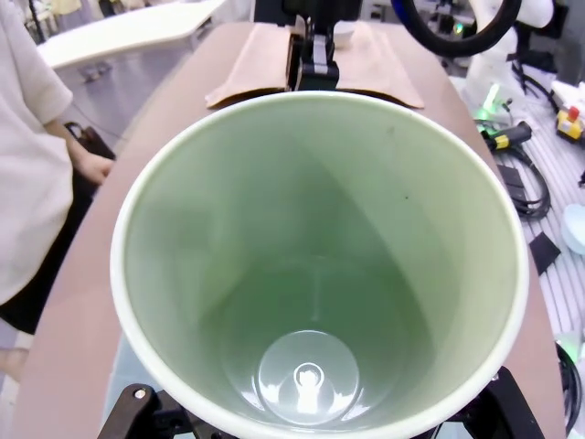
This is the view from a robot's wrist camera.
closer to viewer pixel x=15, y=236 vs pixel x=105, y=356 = Pixel x=105, y=356.
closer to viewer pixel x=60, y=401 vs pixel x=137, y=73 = Pixel x=60, y=401.
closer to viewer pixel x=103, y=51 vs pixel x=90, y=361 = Pixel x=90, y=361.
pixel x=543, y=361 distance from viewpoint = 10.1in.
